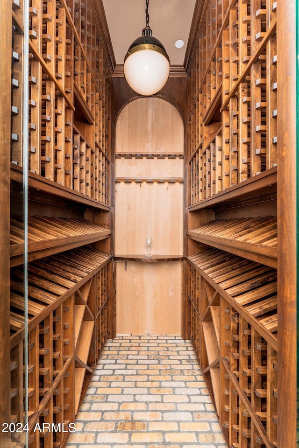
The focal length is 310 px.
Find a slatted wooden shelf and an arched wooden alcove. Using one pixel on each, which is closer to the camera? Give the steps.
Slatted wooden shelf: pixel (51, 236), depth ~ 186.2 cm
Arched wooden alcove: pixel (148, 217), depth ~ 390.1 cm
Depths: 186.2 < 390.1
Closer to the camera: slatted wooden shelf
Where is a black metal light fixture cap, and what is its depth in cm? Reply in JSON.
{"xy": [146, 45], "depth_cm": 256.1}
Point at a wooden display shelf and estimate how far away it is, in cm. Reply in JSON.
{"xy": [243, 288], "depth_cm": 188.9}
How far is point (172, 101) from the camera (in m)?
3.871
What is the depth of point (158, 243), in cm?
389.7
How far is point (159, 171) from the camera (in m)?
3.901
